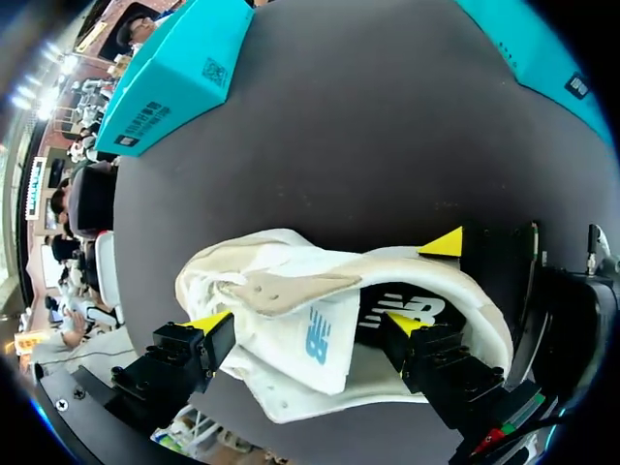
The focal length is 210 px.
**Question:** Relative to the camera, is point (167,337) nearer than point (210,234)?
**Answer:** Yes

**Question:** Relative to the camera, is point (247,141) nearer than point (466,205)?
**Answer:** No

**Question:** Relative to the camera, is point (347,228) nearer than point (199,387)?
**Answer:** No

**Question:** How far from point (247,141) is point (347,228), in centimeters? Digits only.
**Answer:** 15.6

**Question:** How far is point (199,387) located from point (167,337), in centimeters? Digits only.
**Answer:** 2.4

